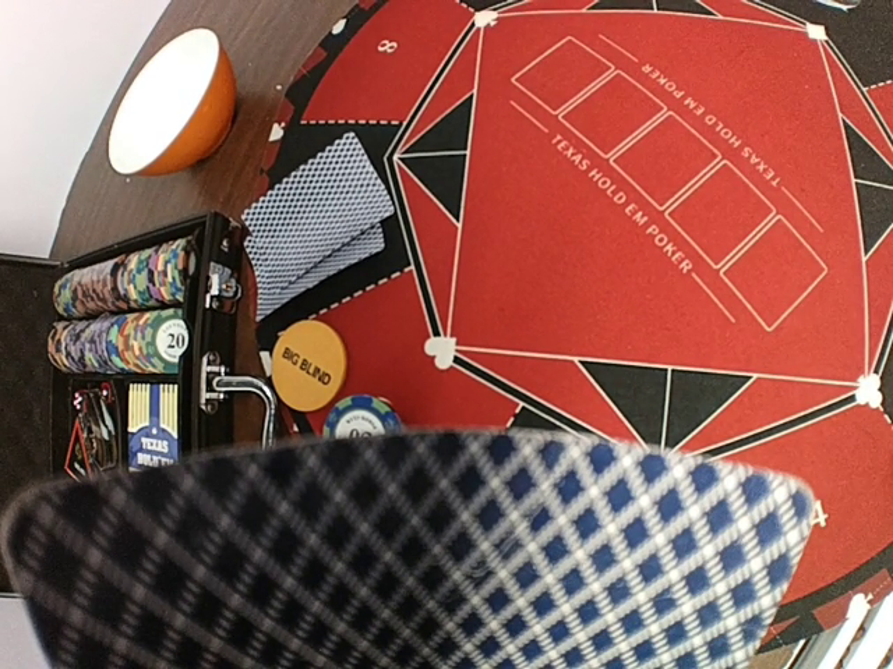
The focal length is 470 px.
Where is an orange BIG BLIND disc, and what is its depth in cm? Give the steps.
Position in the image: (309, 354)
Opposite edges: (309, 321), (309, 410)
Apparent size = 410 - 321 = 89 px
Physical size ≈ 4.7 cm
Depth = focal length · physical size / apparent size = 470 · 4.7 / 89 = 24.8 cm
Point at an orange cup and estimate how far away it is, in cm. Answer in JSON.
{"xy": [172, 121], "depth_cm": 23.6}
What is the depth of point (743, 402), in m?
0.18
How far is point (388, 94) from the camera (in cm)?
24.9
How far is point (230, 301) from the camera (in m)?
0.25
